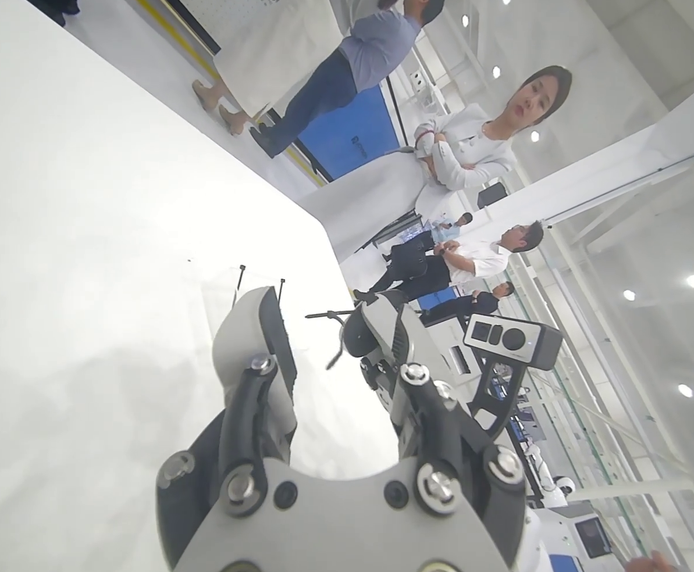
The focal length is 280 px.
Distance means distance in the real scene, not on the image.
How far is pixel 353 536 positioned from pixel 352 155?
3.040m

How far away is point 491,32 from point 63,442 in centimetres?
501.9

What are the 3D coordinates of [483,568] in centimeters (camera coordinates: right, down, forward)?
(2.4, 5.0, 4.4)

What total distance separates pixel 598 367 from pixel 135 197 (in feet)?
16.199

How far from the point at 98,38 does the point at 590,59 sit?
3690 mm

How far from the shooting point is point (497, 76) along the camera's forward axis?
3650 mm

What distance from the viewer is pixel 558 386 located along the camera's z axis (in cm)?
395.4

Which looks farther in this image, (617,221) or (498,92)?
(498,92)

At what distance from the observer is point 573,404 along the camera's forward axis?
377.2cm

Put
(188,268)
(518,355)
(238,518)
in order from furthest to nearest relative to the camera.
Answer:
(188,268) > (518,355) > (238,518)

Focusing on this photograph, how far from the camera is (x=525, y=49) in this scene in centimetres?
308.8

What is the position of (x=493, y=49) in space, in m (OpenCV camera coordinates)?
(1.847, -2.995, 3.531)

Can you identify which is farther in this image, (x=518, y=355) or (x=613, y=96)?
(x=613, y=96)

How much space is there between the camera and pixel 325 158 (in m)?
2.745

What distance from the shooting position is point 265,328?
10.1cm

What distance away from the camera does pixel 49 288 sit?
0.156 meters

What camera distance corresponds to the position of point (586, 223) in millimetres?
3333
